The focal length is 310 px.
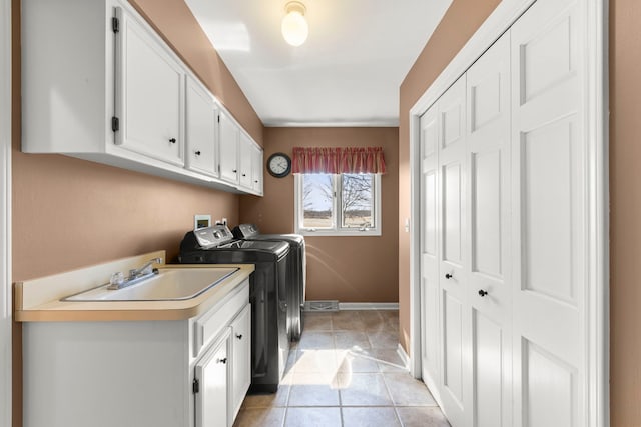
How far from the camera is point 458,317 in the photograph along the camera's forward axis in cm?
173

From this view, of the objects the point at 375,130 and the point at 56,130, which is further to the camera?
the point at 375,130

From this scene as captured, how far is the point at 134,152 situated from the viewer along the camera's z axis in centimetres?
125

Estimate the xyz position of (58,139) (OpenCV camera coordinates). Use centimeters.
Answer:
(-91, -26, 109)

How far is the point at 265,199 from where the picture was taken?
4117 millimetres

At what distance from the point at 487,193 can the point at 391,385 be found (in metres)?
1.59

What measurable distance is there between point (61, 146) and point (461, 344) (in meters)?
1.99

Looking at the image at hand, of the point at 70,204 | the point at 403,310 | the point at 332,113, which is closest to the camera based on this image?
the point at 70,204

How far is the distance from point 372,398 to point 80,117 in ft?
7.28

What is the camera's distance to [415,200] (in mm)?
2355

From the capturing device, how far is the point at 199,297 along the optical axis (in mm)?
1269

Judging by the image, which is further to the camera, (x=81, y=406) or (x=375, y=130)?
(x=375, y=130)

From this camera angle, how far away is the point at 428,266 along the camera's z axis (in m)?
2.19

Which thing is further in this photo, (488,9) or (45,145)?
(488,9)

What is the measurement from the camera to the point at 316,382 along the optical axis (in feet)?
7.59

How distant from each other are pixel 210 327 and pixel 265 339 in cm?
88

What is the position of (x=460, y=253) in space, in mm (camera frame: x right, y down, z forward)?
(756, 217, 1703)

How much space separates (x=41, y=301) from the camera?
1.15 m

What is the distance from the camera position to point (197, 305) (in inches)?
46.0

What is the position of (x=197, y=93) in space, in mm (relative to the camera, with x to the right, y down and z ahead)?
(-737, -722, 1890)

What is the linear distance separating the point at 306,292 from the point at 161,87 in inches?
125

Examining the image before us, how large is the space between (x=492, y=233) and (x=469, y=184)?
0.96ft

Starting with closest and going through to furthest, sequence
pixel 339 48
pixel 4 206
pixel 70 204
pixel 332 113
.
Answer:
pixel 4 206 < pixel 70 204 < pixel 339 48 < pixel 332 113
